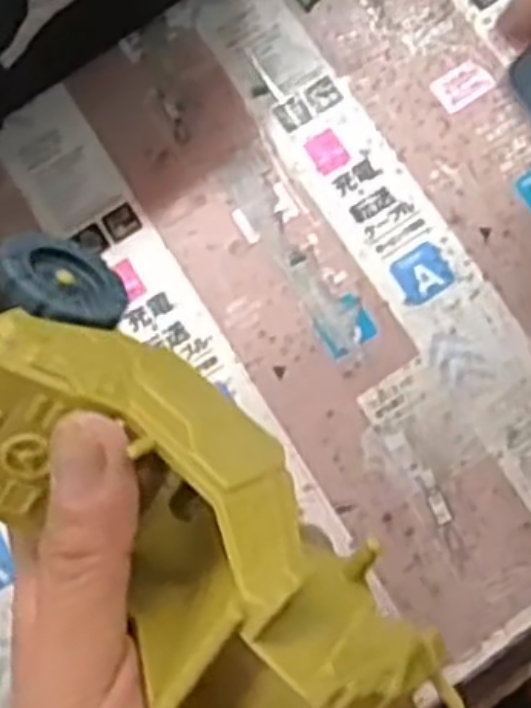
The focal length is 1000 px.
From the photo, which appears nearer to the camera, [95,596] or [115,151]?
[95,596]

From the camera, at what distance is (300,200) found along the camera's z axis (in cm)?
39.3

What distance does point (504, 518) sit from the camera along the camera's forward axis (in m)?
0.364

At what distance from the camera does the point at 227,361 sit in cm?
38.8

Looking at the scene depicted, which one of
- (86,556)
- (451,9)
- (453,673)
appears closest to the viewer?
(86,556)

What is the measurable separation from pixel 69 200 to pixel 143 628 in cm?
19.2

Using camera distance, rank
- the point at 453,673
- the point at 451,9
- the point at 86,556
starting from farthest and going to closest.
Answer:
the point at 451,9 > the point at 453,673 > the point at 86,556

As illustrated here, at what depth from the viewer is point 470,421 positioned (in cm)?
37.1

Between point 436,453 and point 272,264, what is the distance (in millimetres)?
95

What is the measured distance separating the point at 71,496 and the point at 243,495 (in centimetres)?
4.1

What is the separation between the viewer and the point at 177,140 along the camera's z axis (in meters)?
0.405

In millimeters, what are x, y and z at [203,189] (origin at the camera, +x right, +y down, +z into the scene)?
(-25, -66, 400)

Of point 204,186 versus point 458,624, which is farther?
point 204,186

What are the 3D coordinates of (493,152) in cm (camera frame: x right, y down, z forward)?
(9.0, -7.9, 38.4)

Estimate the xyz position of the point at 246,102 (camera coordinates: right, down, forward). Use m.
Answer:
(-0.008, -0.103, 0.402)

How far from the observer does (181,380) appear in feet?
0.914

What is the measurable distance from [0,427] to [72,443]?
23 millimetres

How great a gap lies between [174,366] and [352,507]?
12.0 cm

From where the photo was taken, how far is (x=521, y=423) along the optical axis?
36.8cm

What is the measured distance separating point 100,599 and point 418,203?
202 millimetres

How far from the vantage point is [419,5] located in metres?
0.399

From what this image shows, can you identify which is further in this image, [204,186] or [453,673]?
[204,186]

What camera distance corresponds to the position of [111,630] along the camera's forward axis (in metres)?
0.255
